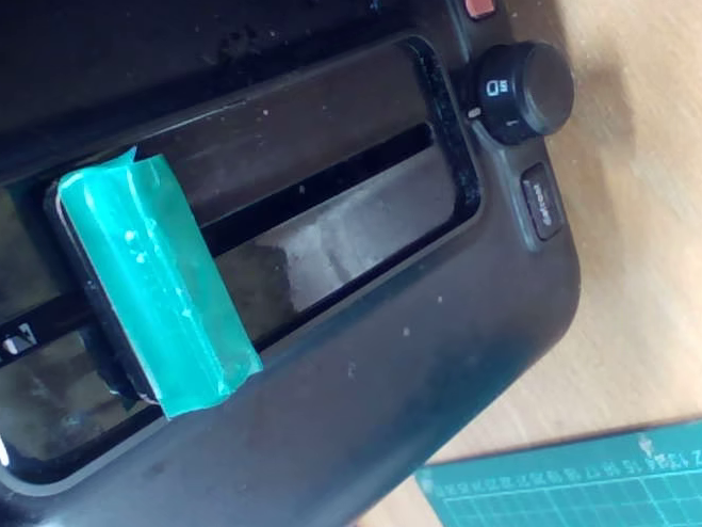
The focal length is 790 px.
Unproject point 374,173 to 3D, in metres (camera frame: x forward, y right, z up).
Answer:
(0.242, 0.007, 0.028)

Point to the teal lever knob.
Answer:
(150, 290)

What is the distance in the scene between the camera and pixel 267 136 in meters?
0.220

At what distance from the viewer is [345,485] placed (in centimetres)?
23.3

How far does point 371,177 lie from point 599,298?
0.502 feet

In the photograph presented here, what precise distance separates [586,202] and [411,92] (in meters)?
0.114

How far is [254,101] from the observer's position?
21.7 cm

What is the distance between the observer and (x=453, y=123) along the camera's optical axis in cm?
26.2

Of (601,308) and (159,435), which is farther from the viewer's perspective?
(601,308)

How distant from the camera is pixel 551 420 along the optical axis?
0.400m

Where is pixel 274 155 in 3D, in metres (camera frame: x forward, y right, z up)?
(0.221, -0.021, 0.030)

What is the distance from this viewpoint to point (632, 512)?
0.379m

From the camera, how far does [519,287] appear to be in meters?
0.281

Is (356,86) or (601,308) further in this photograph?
(601,308)

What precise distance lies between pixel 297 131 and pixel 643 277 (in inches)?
6.83

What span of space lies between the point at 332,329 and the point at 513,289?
0.082 metres

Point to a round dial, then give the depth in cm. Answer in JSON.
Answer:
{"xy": [523, 93], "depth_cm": 26.0}

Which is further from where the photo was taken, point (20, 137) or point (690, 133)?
point (690, 133)

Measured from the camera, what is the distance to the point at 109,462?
0.189 m
